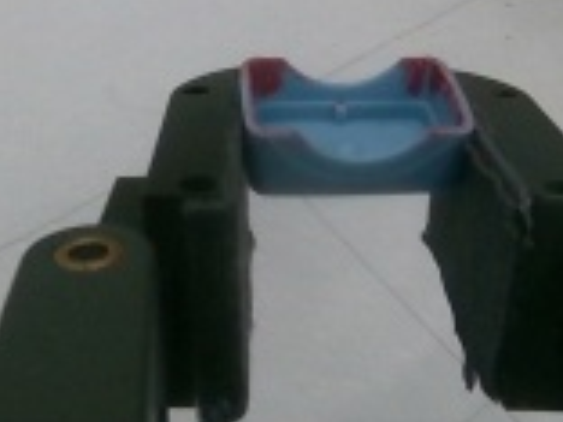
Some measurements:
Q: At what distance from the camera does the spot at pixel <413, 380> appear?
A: Estimated at 0.162 metres.
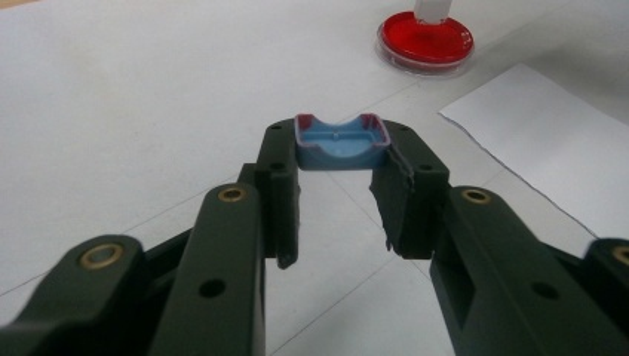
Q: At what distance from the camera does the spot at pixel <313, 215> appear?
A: Estimated at 0.177 metres.
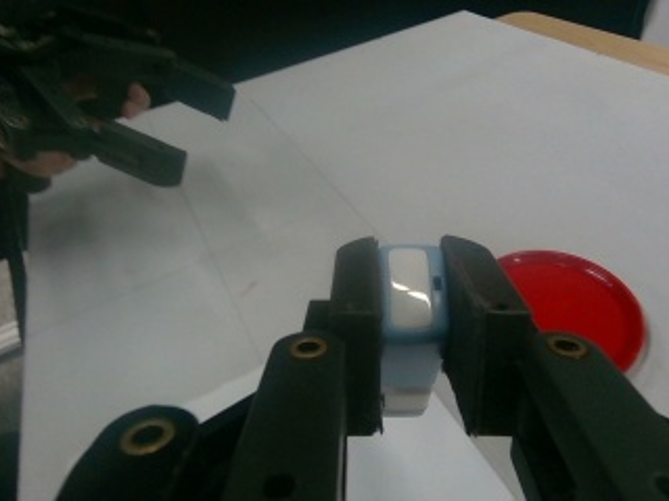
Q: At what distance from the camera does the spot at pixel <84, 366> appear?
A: Estimated at 0.240 metres.
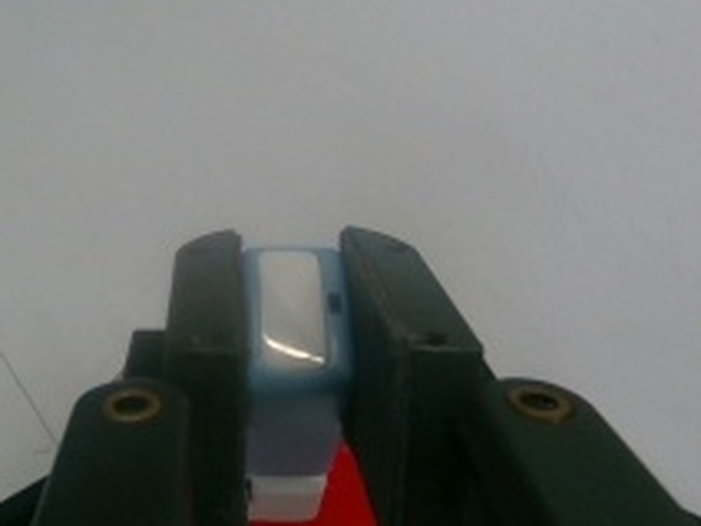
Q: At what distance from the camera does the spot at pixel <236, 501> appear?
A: Estimated at 0.078 metres.
